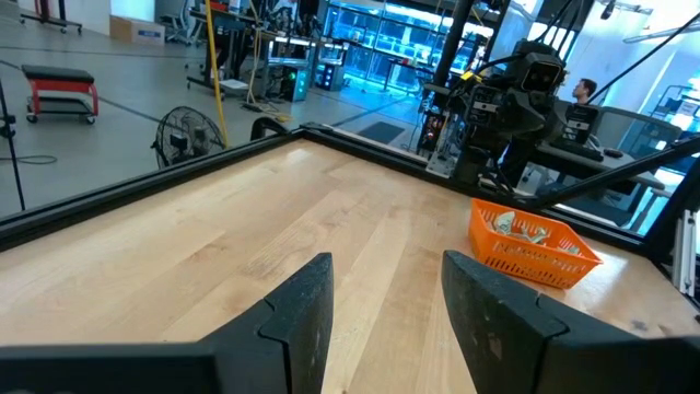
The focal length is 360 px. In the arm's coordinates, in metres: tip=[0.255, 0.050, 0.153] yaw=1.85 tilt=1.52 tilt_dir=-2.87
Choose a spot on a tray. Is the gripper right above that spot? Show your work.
Tray: pixel (525, 254)
Going straight down, the gripper lands: below the image
Gap right in the image ≈ 0.243 m
Gap up in the image ≈ 0.289 m
Image right, in the arm's axes = (cos(yaw), sin(yaw)) = (cos(1.85), sin(1.85)) = (-0.276, 0.961)
Image up, in the arm's axes = (-sin(yaw), cos(yaw)) = (-0.961, -0.276)
Move = gap right × image right + gap up × image up = 0.243 × (-0.276, 0.961) + 0.289 × (-0.961, -0.276) = (-0.345, 0.154) m
New position = tip + move = (0.255, 0.050) + (-0.345, 0.154) = (-0.090, 0.204) m
Distance to move = √((-0.345)² + 0.154²) = 0.378 m
Lined up (within 0.02 m)? 0.378 ≥ 0.02, so no
